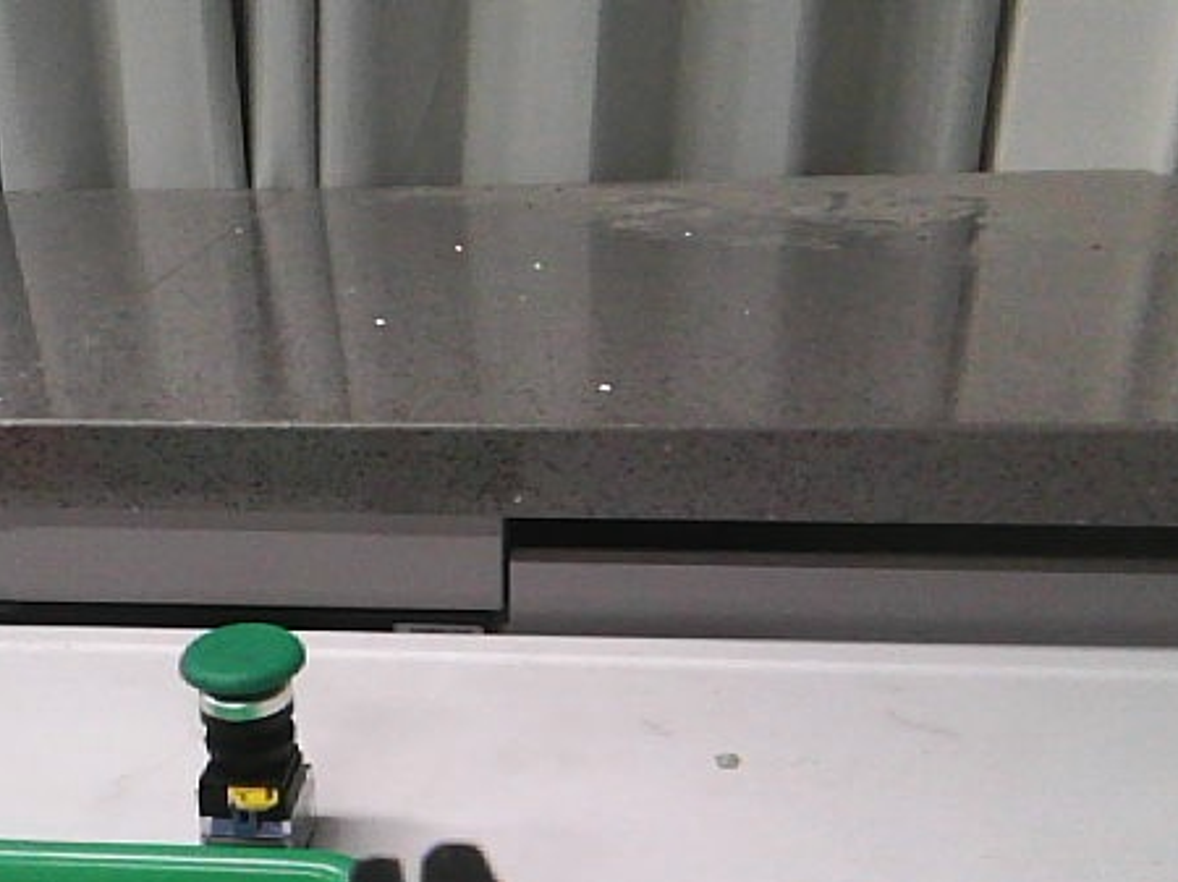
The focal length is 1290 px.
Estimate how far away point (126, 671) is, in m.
0.544
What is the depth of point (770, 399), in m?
0.530
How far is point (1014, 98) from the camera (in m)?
1.035
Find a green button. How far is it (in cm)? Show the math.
Position in the image: (242, 660)
Opposite edges: (181, 660), (304, 660)
Size in pixels = 304 - 181 = 123 px
Physical size ≈ 3.7 cm
Distance from the camera = focal length × physical size / size in pixels = 1290 × 3.7 / 123 = 38.8 cm
